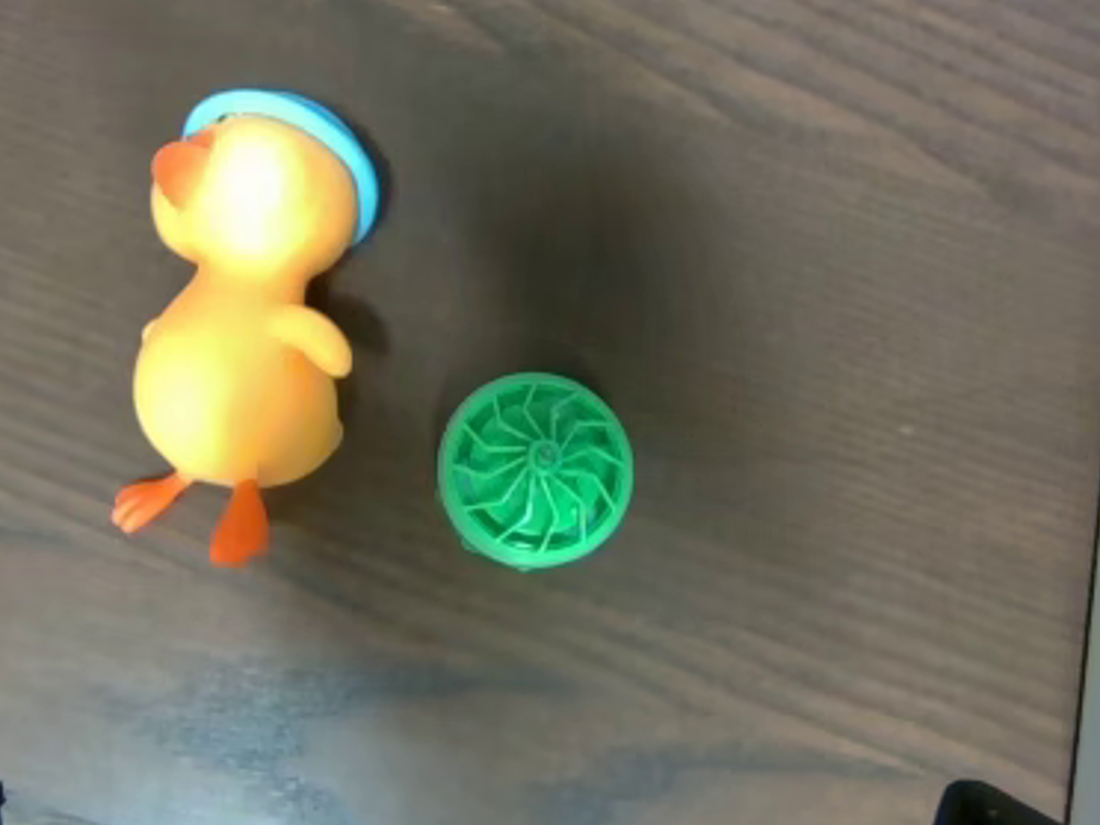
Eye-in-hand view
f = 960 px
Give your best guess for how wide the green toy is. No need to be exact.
5 centimeters
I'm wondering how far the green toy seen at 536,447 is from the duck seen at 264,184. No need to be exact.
9 centimeters
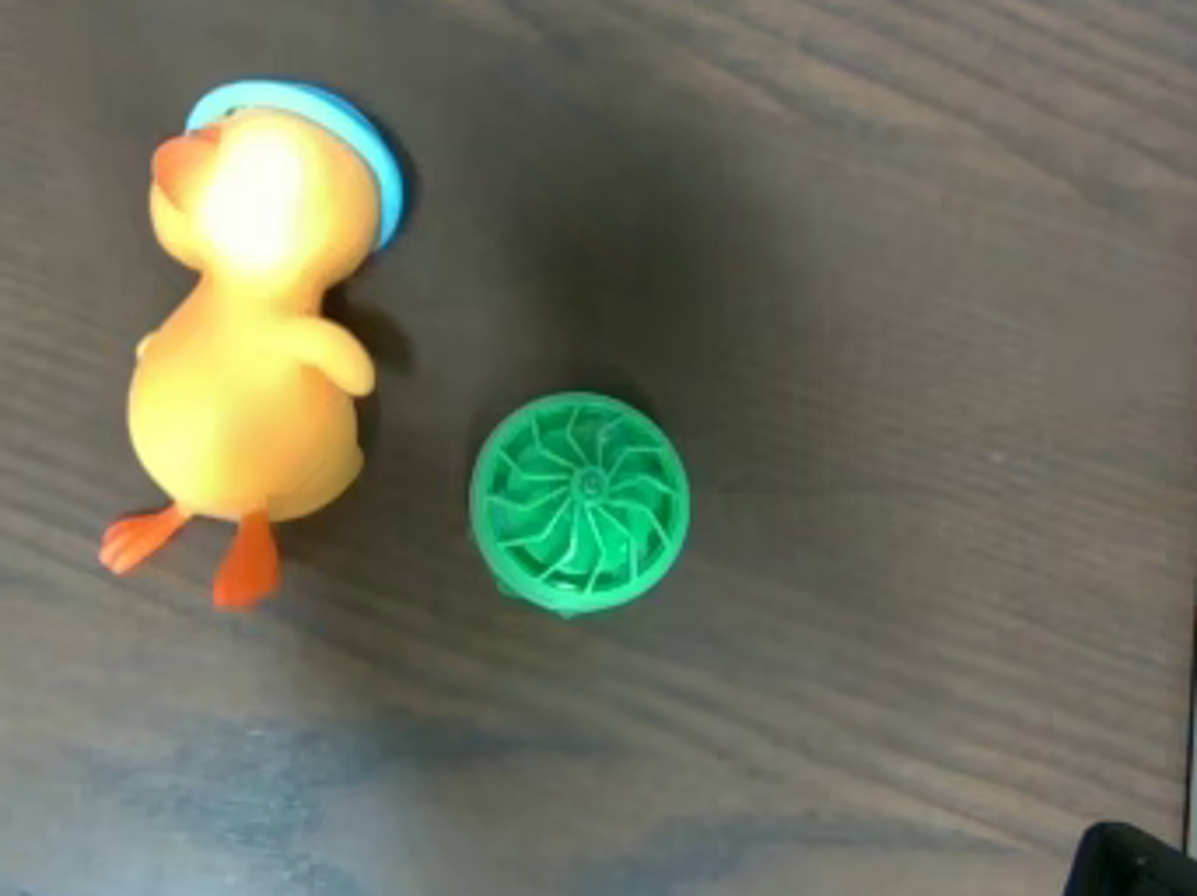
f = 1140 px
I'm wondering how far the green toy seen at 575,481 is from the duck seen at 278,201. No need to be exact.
9 centimeters
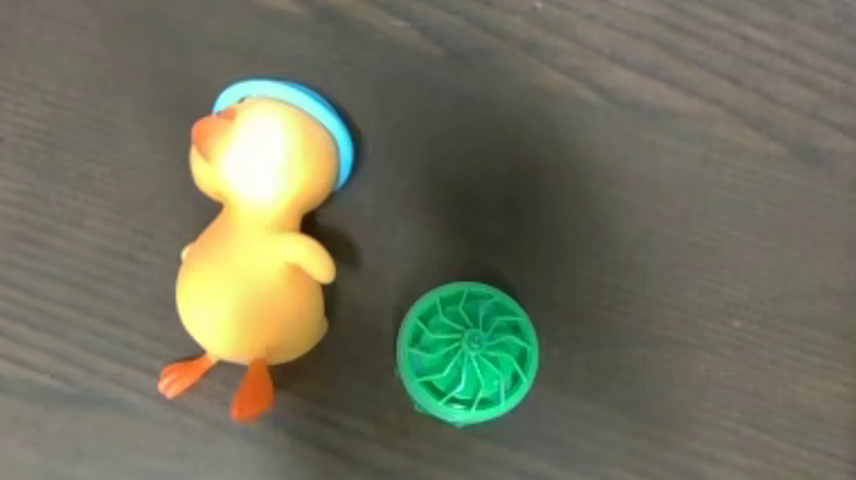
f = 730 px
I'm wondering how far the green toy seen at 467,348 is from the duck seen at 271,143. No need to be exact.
10 centimeters
